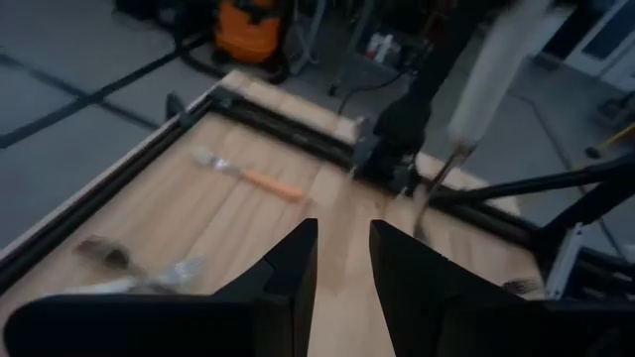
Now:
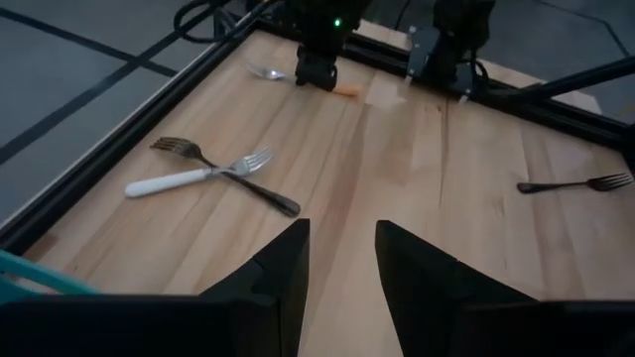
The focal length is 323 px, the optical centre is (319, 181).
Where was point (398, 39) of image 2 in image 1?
[345, 129]
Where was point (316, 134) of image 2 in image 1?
[255, 233]
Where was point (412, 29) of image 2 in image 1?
[360, 119]
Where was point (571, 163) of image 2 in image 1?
[491, 264]
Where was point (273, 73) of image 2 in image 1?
[219, 163]
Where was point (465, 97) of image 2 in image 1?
[402, 195]
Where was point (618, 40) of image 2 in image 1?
[541, 119]
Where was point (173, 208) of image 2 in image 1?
hidden
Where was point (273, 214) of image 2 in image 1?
hidden
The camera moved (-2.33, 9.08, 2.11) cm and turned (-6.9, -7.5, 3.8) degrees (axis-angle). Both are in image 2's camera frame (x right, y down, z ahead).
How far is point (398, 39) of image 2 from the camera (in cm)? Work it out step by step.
Same point in image 1: (345, 129)
Lens distortion: small
Without the rotation = (345, 129) rotated by (6.9, 7.5, -3.8) degrees = (385, 84)
Shift in y = 84 - 39 = 45 px
Pixels from centre = 84 - 181 = -97 px
Depth = (focal length · move down - pixels from centre · move ahead) / shift = (323 · 9.08 - (-97) · 2.11) / 45 = (2932.84 - (-204.67)) / 45 = 3137.51 / 45 = 69.7 cm
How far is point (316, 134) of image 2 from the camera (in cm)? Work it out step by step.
Same point in image 1: (255, 233)
Lens distortion: small
Without the rotation = (255, 233) rotated by (6.9, 7.5, -3.8) degrees = (301, 196)
Shift in y = 196 - 134 = 62 px
Pixels from centre = 196 - 181 = 15 px
Depth = (focal length · move down - pixels from centre · move ahead) / shift = (323 · 9.08 - 15 · 2.11) / 62 = (2932.84 - 31.65) / 62 = 2901.19 / 62 = 46.8 cm
